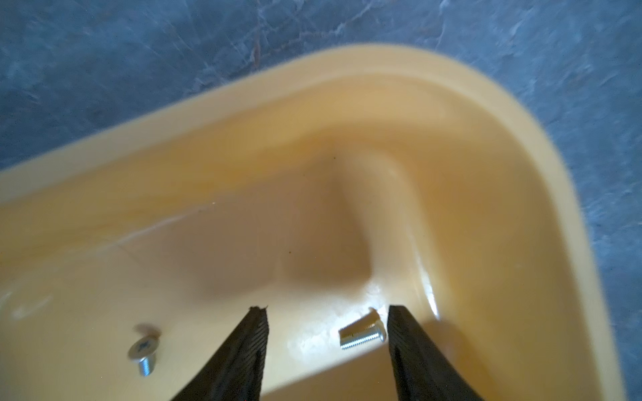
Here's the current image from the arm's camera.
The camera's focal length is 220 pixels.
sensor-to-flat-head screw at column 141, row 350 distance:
10.7 centimetres.
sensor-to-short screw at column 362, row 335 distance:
11.8 centimetres.
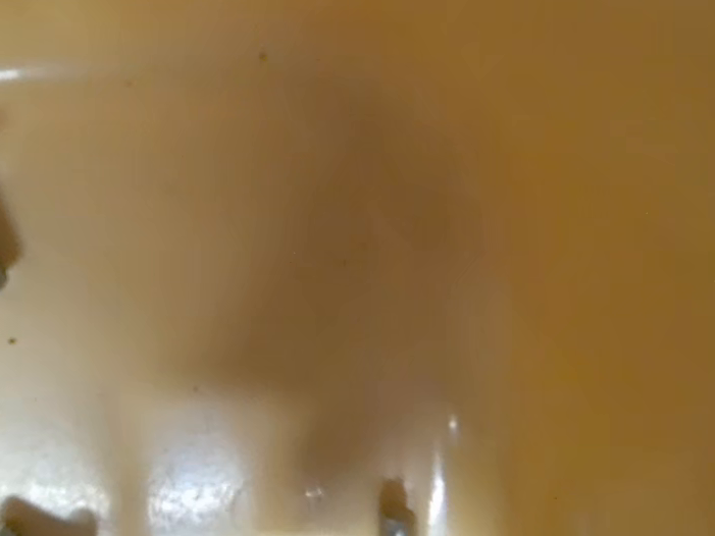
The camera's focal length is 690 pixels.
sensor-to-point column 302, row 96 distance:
8.6 centimetres.
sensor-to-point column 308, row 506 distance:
10.6 centimetres.
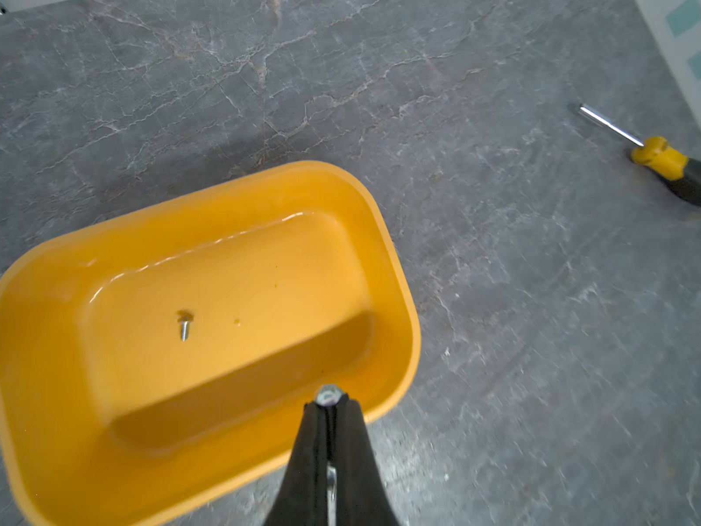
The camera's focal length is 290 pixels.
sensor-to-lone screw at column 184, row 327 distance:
22.3 centimetres.
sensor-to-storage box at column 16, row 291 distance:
15.8 centimetres.
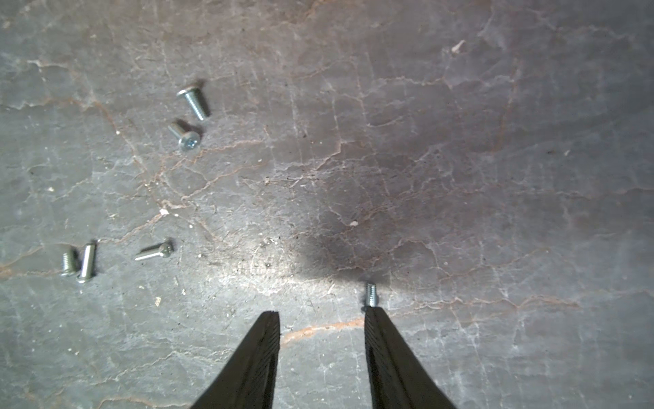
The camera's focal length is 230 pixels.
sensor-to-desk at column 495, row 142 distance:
11.5 centimetres.
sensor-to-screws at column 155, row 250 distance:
13.4 centimetres.
